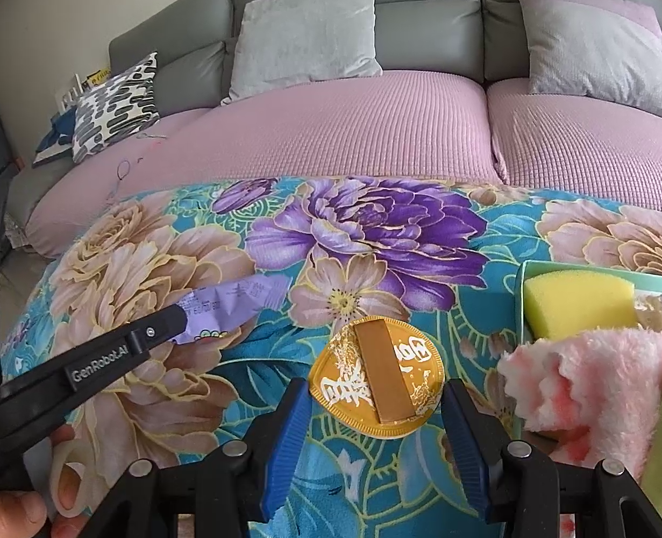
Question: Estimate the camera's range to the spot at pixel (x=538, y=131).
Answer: Looks like 37.0 centimeters.

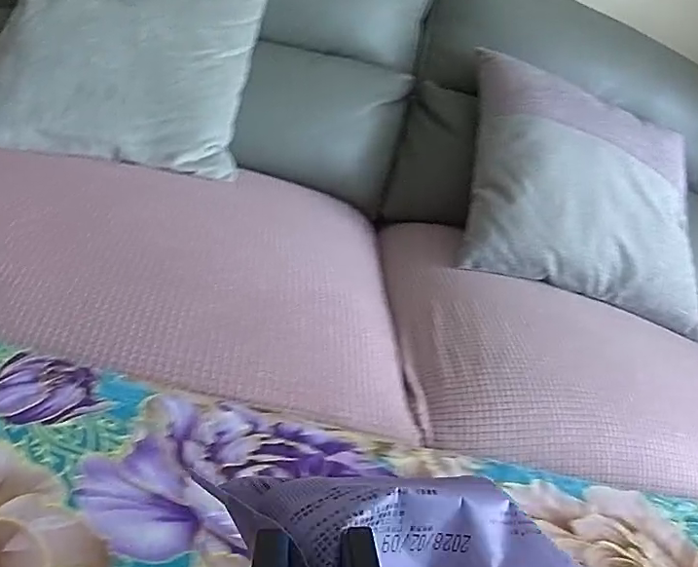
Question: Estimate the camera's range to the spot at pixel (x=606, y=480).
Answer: Looks like 46.8 centimeters.

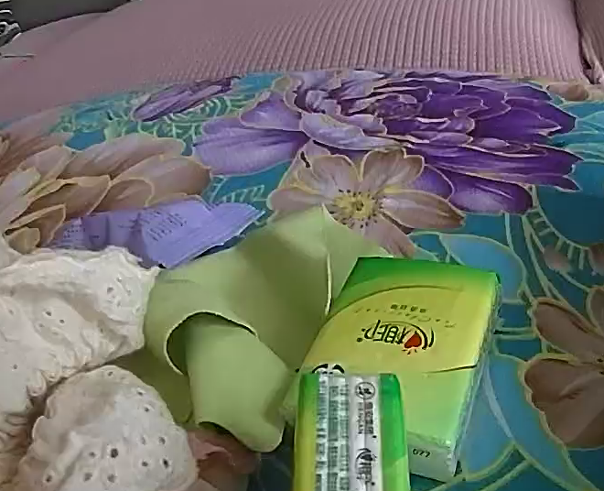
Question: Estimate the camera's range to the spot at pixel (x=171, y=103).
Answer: Looks like 38.0 centimeters.

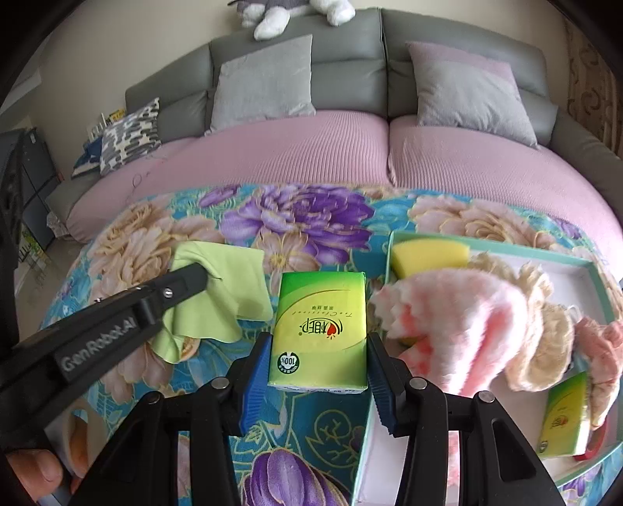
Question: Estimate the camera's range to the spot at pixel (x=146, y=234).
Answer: Looks like 32.4 centimeters.

